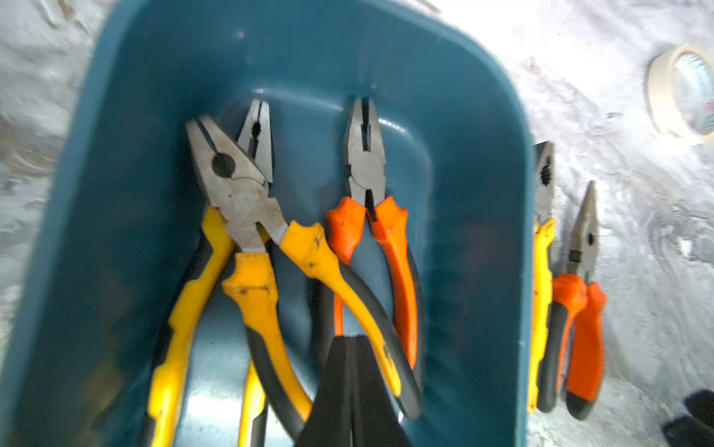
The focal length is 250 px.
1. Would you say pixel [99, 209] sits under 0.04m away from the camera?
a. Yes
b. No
b. No
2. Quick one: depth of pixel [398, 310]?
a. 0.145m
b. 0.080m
a. 0.145m
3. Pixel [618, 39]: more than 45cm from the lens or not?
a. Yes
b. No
b. No
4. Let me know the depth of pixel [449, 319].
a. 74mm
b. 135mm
b. 135mm
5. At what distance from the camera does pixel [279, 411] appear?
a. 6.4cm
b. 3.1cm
a. 6.4cm
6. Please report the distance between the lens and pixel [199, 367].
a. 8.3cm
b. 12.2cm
b. 12.2cm
